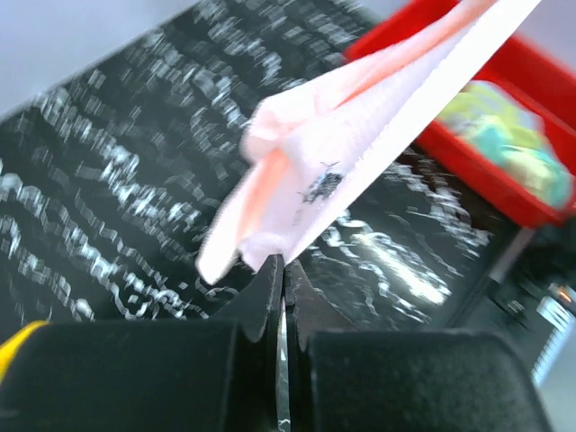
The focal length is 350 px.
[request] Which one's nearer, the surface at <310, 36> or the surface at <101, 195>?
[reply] That would be the surface at <101, 195>.
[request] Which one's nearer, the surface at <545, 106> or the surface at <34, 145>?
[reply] That would be the surface at <34, 145>.
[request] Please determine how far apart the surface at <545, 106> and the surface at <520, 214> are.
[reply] That's roughly 0.272 m.
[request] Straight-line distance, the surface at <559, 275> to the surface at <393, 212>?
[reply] Around 0.249 m.
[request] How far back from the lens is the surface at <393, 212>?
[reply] It's about 0.575 m away.
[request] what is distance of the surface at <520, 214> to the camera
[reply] Depth: 0.564 m.
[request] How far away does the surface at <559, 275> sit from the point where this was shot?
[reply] Close to 0.502 m.
